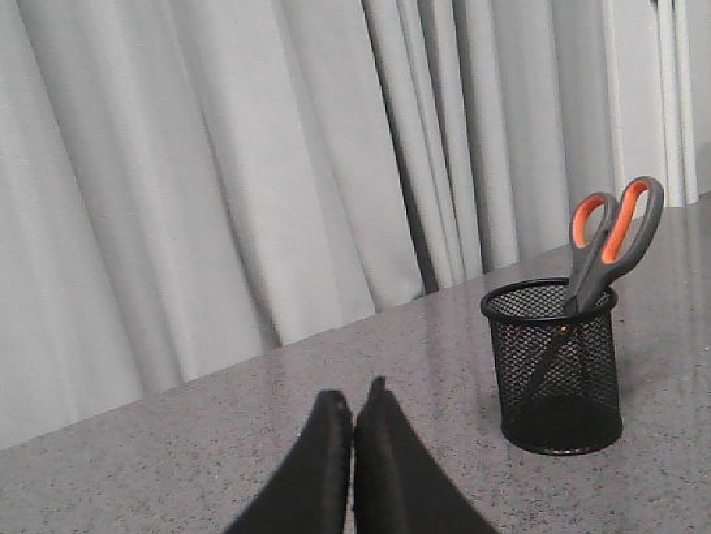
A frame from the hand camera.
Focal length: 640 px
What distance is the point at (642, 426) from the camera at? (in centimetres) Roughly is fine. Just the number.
45
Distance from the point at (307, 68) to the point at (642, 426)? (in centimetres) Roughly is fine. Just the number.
49
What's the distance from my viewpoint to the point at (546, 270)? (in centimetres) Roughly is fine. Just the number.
85
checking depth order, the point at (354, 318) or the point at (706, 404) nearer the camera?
point at (706, 404)
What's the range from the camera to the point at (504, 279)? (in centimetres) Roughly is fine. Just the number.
83
